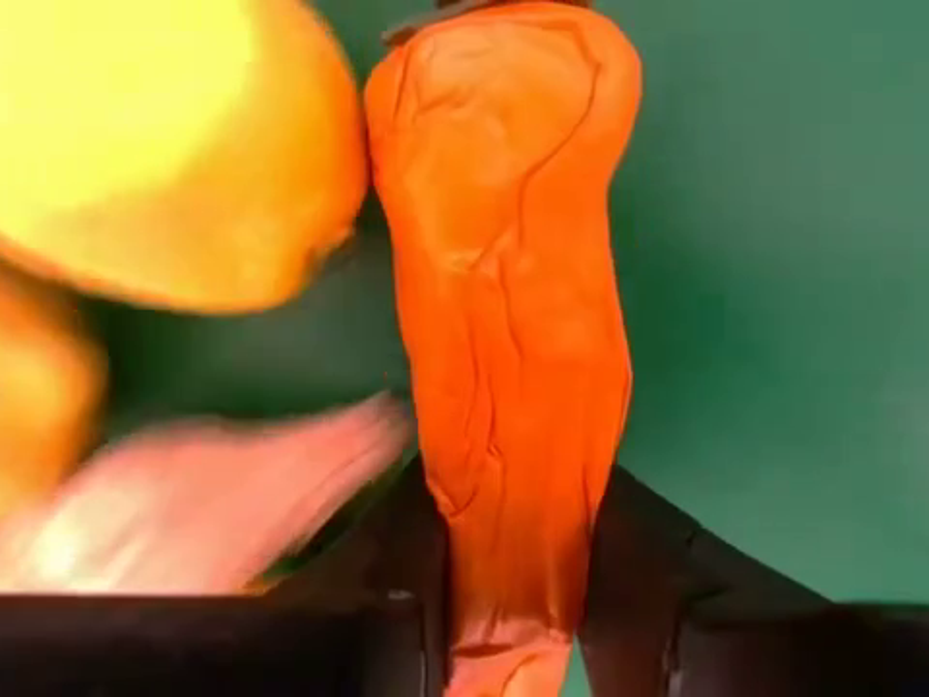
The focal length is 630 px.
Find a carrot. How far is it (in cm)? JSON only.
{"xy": [502, 95], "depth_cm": 7.4}
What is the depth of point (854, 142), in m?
0.10
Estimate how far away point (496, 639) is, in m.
0.08
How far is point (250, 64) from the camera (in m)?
0.07
